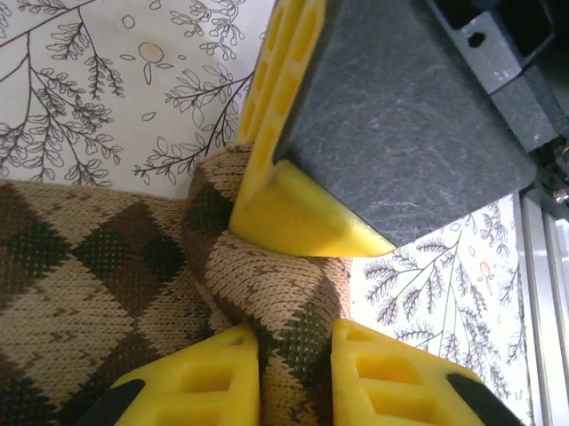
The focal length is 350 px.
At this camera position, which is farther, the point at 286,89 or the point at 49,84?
the point at 49,84

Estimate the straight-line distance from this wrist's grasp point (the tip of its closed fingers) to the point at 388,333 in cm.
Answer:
6.8

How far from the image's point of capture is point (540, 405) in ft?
0.607

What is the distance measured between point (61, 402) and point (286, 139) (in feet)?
0.255

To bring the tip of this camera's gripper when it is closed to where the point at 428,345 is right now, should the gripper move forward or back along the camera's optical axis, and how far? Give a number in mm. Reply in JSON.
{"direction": "forward", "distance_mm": 61}

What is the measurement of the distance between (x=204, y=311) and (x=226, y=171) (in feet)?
0.134

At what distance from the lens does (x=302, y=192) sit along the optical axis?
66mm

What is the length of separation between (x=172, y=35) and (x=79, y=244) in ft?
0.300

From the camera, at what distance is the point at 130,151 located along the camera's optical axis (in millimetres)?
112

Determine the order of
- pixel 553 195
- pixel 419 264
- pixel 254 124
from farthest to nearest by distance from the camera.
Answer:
1. pixel 553 195
2. pixel 419 264
3. pixel 254 124

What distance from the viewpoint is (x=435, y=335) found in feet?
0.524

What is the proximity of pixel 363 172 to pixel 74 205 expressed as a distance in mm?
79

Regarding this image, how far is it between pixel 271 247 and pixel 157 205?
0.141 ft

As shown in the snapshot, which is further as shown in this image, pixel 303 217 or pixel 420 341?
pixel 420 341

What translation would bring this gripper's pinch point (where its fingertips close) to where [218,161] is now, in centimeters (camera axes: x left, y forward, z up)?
(2.1, 0.1, 4.9)

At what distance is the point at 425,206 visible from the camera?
0.071 meters

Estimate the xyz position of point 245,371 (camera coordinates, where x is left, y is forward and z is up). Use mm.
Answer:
(8, 70, -32)

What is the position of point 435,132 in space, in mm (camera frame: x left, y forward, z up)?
(-27, 62, 15)

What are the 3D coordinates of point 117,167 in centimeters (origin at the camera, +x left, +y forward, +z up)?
(5.3, 10.9, 1.5)

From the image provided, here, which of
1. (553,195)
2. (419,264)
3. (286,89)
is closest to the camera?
(286,89)

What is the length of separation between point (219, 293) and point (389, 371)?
0.141ft

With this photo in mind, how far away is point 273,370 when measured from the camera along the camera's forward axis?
7.2 cm

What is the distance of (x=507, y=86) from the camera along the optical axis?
0.219 feet

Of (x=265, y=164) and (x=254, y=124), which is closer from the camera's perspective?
(x=265, y=164)

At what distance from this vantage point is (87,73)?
11.3 centimetres

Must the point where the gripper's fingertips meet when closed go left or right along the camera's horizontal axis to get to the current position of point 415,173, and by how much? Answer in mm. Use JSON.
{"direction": "right", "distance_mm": 23}

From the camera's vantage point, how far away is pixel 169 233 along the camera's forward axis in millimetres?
103
